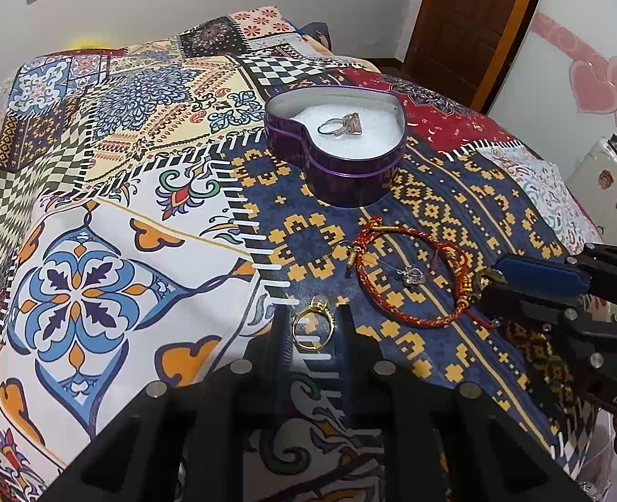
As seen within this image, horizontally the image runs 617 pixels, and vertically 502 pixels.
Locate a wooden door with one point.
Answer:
(472, 18)

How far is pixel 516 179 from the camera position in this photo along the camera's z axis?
169 mm

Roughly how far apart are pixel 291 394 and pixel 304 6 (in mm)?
1697

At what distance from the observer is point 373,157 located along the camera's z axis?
0.139 meters

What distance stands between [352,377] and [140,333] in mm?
81

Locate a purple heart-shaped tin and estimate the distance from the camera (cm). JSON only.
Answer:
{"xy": [337, 164], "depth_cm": 14.0}

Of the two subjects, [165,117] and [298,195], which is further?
[165,117]

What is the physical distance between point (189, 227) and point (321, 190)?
0.079 m

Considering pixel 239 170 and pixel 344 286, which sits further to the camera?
pixel 239 170

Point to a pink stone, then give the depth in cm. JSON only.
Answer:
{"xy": [340, 126], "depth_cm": 17.3}

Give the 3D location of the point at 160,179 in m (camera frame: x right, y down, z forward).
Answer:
(-0.101, -0.048, 0.168)

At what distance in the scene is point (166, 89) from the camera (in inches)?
8.53

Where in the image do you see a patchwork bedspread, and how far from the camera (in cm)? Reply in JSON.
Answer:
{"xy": [131, 223], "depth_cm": 14.7}

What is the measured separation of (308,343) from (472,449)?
0.083 meters

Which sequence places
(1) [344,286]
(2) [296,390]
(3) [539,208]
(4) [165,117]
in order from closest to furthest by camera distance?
(2) [296,390]
(1) [344,286]
(3) [539,208]
(4) [165,117]

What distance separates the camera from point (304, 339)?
0.119m

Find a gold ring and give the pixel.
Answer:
[312,329]

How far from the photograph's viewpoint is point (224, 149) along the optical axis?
18.9 cm

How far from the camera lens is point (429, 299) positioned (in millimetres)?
129

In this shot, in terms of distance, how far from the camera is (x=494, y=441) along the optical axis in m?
0.046

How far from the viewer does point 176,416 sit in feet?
0.205

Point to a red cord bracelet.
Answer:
[410, 279]

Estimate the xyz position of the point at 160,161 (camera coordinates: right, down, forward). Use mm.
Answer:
(-107, -64, 175)
